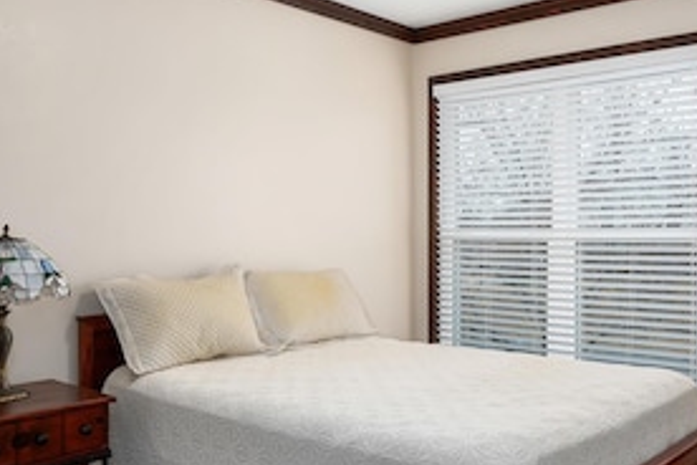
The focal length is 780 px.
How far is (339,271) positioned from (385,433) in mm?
2023

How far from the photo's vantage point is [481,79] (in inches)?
180

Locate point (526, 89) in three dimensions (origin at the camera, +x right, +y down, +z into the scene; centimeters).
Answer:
(102, -81, 436)

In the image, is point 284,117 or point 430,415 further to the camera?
point 284,117

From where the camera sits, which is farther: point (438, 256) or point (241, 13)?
point (438, 256)

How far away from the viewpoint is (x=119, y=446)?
118 inches

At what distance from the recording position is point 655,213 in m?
3.83

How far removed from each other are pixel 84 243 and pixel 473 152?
236 cm

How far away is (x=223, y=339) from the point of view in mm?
3275

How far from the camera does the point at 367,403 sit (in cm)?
247

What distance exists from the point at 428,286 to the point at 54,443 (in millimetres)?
2680

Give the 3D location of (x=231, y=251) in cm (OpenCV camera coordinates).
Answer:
(-56, 9, 384)

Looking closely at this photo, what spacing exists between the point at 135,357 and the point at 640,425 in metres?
1.86

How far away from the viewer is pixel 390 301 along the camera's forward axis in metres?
4.75

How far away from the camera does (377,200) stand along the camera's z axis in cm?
468

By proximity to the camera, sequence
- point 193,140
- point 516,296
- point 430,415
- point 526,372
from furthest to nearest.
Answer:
point 516,296, point 193,140, point 526,372, point 430,415

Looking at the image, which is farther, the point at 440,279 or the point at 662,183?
the point at 440,279

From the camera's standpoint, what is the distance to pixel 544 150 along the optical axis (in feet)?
14.1

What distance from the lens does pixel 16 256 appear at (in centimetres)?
263

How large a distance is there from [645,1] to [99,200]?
9.21ft

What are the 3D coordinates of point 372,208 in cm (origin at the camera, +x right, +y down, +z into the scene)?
(15, -14, 465)

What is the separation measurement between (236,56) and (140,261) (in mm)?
1137

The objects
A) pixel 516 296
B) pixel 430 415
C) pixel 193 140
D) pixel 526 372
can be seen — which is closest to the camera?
pixel 430 415
